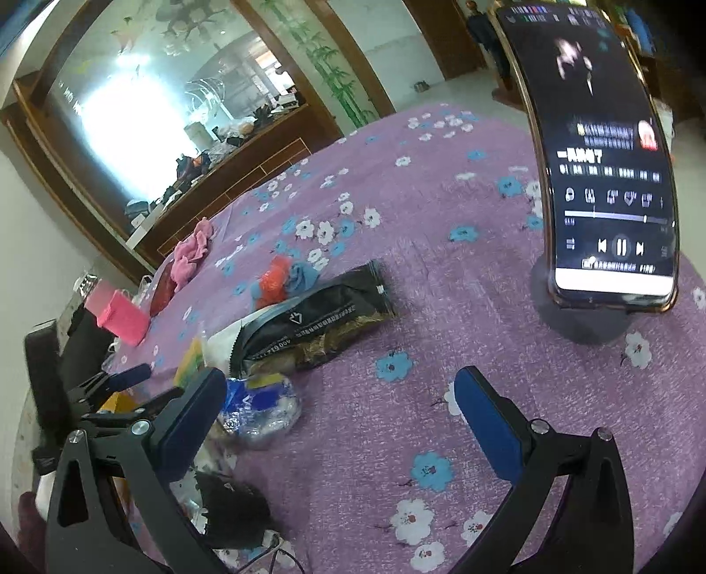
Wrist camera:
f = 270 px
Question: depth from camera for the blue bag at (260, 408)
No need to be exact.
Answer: 16 centimeters

